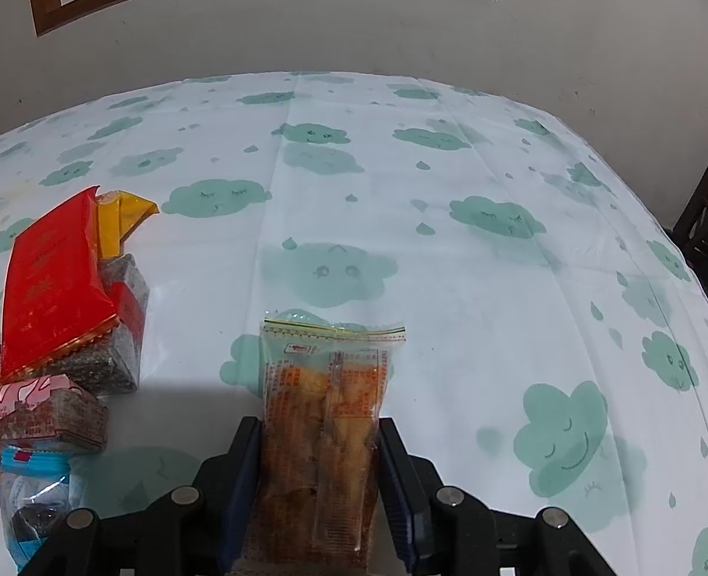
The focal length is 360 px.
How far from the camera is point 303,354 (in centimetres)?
12.5

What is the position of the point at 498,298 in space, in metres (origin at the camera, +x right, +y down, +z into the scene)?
(0.076, 0.004, 0.179)

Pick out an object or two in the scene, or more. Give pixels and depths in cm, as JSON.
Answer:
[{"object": "red packet", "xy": [51, 285], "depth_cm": 10.8}]

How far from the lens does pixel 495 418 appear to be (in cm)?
13.3

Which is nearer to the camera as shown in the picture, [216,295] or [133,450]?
[133,450]

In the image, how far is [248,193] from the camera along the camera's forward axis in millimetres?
222

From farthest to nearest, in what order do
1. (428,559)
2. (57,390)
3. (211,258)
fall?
(211,258), (57,390), (428,559)

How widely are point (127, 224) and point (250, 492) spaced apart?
0.571 ft

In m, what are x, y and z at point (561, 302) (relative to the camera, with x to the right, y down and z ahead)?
(0.121, 0.005, 0.184)

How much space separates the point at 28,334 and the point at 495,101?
1.881 feet

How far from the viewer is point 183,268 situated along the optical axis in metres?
0.172

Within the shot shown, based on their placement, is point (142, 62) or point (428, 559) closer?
point (428, 559)

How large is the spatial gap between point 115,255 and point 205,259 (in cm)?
4.9

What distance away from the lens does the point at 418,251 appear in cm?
19.6

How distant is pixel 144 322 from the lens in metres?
0.147

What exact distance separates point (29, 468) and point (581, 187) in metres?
0.438

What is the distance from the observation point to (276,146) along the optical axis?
0.889 ft

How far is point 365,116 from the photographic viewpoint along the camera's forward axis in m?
0.331
